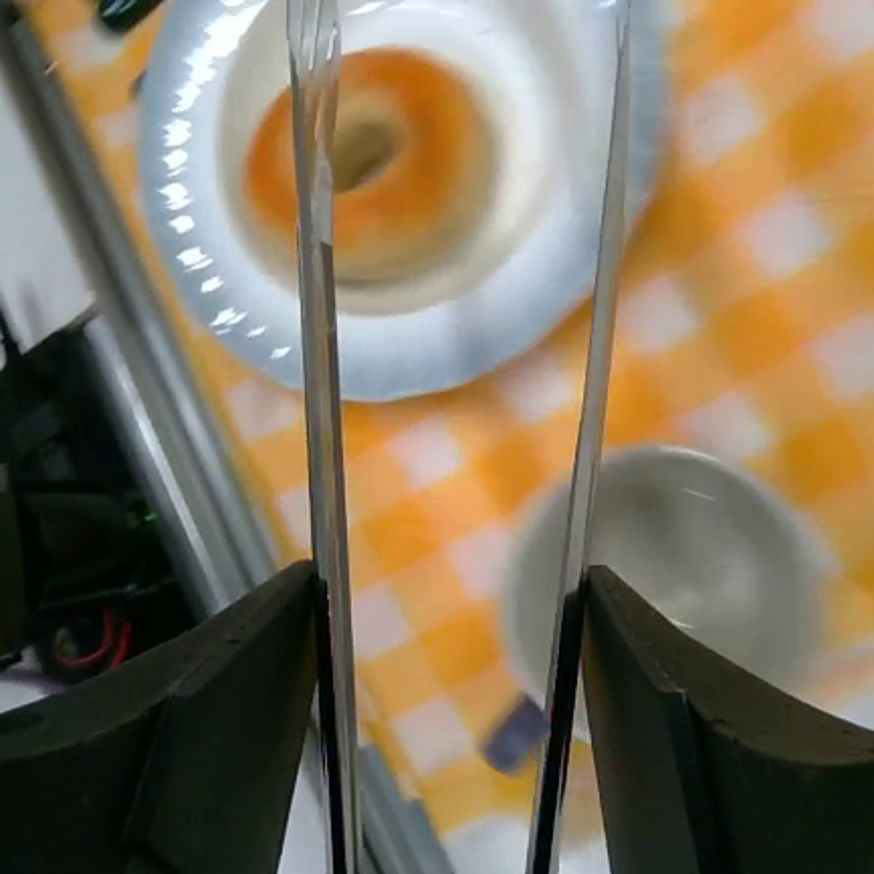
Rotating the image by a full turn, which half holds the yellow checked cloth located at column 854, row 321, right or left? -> right
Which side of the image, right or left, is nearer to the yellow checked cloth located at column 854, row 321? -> right
